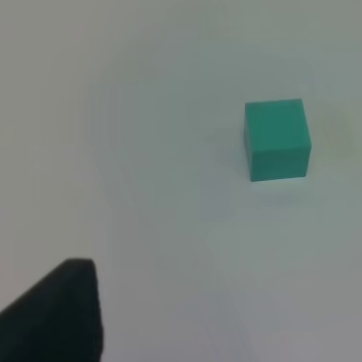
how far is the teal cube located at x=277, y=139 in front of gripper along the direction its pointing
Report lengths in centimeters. 25.1 cm in the pointing direction.
